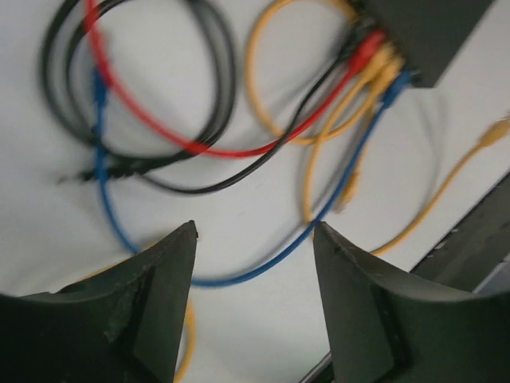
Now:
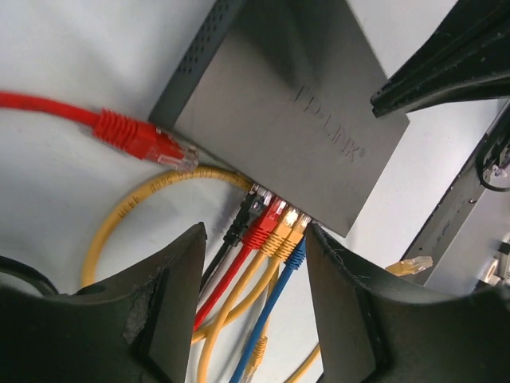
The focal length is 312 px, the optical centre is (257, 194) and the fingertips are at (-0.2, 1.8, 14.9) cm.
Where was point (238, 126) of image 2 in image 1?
out of view
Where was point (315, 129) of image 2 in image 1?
out of view
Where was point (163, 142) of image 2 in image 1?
out of view
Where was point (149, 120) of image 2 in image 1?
out of view
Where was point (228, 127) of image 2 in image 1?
out of view
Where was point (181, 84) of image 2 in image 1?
out of view
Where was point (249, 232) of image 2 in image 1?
[353, 58]
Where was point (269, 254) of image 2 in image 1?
[368, 83]
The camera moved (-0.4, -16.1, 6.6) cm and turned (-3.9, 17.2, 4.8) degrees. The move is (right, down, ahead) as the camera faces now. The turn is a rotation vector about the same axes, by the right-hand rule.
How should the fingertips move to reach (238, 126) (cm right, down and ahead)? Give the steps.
Match in image 1: out of view, so can't triangulate
Estimated depth ≈ 15.0 cm
Right of the camera = (x − centre x) × depth / focal length = (238 − 257) × 15.0 / 312 = -0.9 cm
Down from the camera = (y − centre y) × depth / focal length = (126 − 194) × 15.0 / 312 = -3.3 cm
Offset = (right, down, depth) − fingertips = (-0.9, -3.3, 15.0) − (-0.2, 1.8, 14.9) = (-0.7, -5.1, 0.1) cm
Is that point where the fingertips would close? no
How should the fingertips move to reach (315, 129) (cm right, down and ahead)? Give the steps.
Match in image 1: out of view, so can't triangulate
Estimated depth ≈ 18.3 cm
Right of the camera = (x − centre x) × depth / focal length = (315 − 257) × 18.3 / 312 = 3.4 cm
Down from the camera = (y − centre y) × depth / focal length = (129 − 194) × 18.3 / 312 = -3.8 cm
Offset = (right, down, depth) − fingertips = (3.4, -3.8, 18.3) − (-0.2, 1.8, 14.9) = (3.6, -5.6, 3.4) cm
Is that point where the fingertips would close? no
